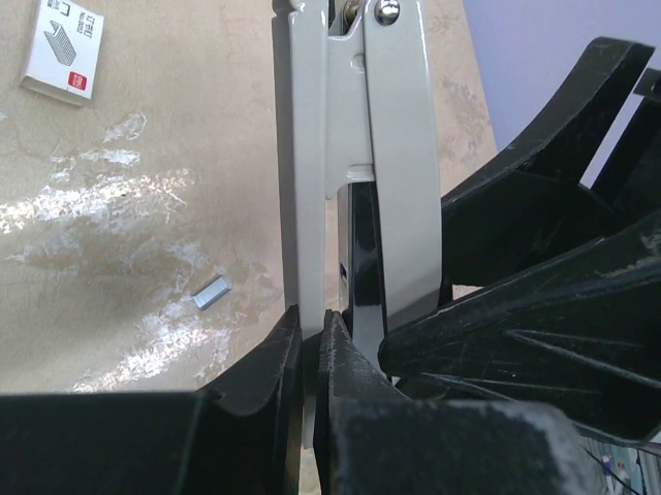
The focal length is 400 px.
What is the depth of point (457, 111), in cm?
55.7
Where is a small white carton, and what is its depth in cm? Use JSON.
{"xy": [63, 56], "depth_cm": 22.1}
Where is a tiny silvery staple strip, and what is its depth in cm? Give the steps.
Location: (219, 288)
Opposite edges: (196, 304), (227, 281)
Span in pixels = sqrt((227 - 196)^2 + (304 - 281)^2) = 39 px
Physical span ≈ 2.7 cm
Depth = focal length * physical span / span in pixels = 400 * 2.7 / 39 = 27.7 cm
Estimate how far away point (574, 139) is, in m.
0.14
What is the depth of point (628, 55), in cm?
12.9
